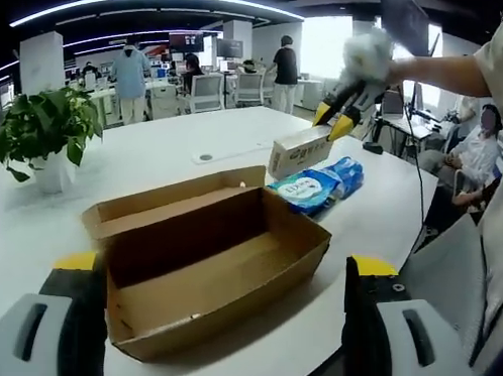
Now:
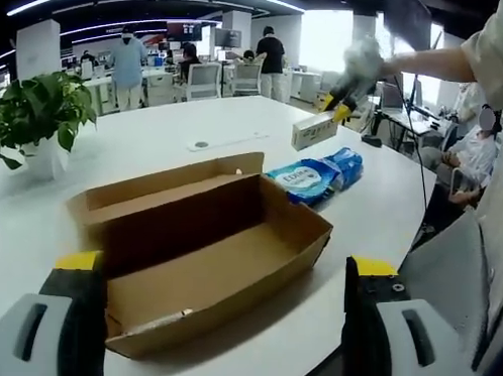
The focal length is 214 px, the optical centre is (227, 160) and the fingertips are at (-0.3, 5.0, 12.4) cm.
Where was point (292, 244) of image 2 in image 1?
[294, 252]
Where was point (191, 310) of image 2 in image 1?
[199, 314]
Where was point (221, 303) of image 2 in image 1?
[228, 307]
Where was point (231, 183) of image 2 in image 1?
[235, 196]
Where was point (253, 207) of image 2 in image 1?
[256, 217]
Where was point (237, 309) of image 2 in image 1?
[243, 313]
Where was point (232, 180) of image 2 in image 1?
[236, 193]
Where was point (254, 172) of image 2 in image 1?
[256, 185]
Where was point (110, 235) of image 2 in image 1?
[118, 246]
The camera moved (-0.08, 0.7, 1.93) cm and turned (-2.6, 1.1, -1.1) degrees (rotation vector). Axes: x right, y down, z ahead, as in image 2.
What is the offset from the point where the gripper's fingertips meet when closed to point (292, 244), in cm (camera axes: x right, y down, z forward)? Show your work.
Same point in image 1: (294, 252)
Lens distortion: too large to triangulate
Estimated depth ~ 30.9 cm
Right of the camera ~ 10.3 cm
Down from the camera ~ 13.4 cm
From the fingertips = (right, down, depth) - fingertips = (10.3, 13.4, 30.9) - (-0.3, 5.0, 12.4) = (10.6, 8.4, 18.5) cm
Between the fingers? no
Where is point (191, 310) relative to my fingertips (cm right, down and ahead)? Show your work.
Same point in image 1: (199, 314)
Lens distortion: too large to triangulate
Estimated depth ~ 19.8 cm
Right of the camera ~ -4.1 cm
Down from the camera ~ 17.3 cm
From the fingertips = (right, down, depth) - fingertips = (-4.1, 17.3, 19.8) - (-0.3, 5.0, 12.4) = (-3.8, 12.3, 7.4) cm
Between the fingers? no
